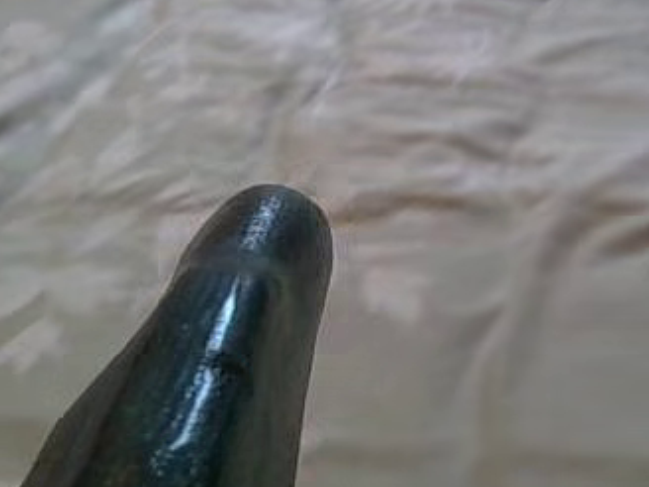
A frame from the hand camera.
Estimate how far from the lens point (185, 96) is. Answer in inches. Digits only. 20.5
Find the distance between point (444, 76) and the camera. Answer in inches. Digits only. 20.1
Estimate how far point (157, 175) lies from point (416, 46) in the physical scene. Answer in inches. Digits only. 7.7
